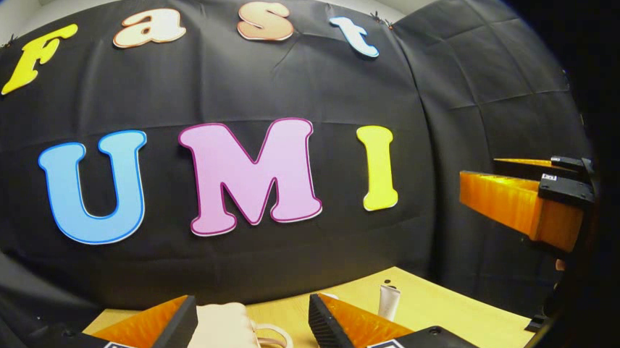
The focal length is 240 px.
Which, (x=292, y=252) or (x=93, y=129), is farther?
(x=292, y=252)

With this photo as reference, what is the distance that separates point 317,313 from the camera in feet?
0.361

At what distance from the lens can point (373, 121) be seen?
78.5 cm

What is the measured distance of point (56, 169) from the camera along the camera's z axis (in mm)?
330

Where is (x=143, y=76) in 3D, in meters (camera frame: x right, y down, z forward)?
(-0.433, -0.327, 0.473)

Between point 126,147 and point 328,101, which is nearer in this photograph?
point 126,147

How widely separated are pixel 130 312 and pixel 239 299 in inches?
14.50

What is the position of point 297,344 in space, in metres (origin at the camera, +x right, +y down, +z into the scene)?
(-0.001, 0.455, 0.418)

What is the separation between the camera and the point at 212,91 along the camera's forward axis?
1.852 feet

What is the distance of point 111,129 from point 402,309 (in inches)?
37.28

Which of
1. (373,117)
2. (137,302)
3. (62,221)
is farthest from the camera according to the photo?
(373,117)

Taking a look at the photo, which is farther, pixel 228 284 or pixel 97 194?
pixel 228 284

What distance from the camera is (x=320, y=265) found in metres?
0.692

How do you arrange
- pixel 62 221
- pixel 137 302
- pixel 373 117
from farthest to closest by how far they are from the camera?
1. pixel 373 117
2. pixel 137 302
3. pixel 62 221

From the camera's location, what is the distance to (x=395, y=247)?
83.2cm

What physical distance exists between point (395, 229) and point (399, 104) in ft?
1.784

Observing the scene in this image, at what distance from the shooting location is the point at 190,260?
20.79 inches

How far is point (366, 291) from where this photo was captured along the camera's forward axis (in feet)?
2.076

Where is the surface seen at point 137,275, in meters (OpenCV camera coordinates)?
(-0.467, 0.322, 0.466)

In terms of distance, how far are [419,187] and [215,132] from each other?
0.778 metres

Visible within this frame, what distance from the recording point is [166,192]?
49.3cm

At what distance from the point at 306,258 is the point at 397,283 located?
0.326 metres

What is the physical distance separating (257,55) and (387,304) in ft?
2.726
